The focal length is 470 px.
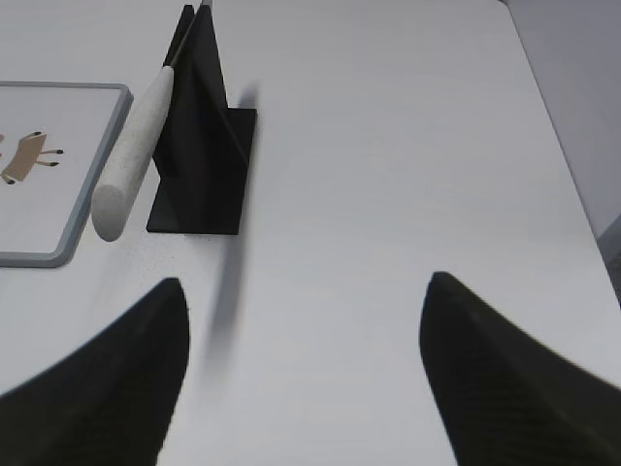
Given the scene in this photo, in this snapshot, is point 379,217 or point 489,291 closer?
point 489,291

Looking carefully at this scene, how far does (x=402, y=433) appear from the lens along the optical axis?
12.60 inches

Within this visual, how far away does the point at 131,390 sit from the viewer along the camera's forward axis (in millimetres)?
83

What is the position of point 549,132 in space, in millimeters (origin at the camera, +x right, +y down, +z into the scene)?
(238, -83, 481)

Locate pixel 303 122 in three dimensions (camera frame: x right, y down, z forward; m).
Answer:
(-0.009, -0.095, 0.491)

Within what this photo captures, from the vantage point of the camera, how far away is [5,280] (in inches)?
15.18

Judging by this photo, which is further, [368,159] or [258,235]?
[368,159]

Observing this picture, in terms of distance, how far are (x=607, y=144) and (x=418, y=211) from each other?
16.8 centimetres

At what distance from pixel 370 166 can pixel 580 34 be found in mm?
233

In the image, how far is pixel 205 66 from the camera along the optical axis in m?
0.40

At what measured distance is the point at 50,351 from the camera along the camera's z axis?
13.85 inches

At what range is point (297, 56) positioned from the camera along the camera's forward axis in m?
0.55

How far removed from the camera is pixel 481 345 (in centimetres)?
8.8

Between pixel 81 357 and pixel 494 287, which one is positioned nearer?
pixel 81 357

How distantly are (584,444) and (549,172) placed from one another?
438mm

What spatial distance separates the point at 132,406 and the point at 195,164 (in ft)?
1.03

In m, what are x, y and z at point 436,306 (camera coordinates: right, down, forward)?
(0.029, 0.021, 0.110)

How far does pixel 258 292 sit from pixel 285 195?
9.9 cm

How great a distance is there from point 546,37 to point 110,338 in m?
0.56

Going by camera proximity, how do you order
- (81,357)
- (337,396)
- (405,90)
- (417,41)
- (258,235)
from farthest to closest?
(417,41), (405,90), (258,235), (337,396), (81,357)

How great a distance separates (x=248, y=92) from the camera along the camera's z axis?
51.7 cm

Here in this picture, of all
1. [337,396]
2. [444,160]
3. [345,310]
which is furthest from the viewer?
[444,160]

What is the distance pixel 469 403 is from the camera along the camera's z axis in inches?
3.65
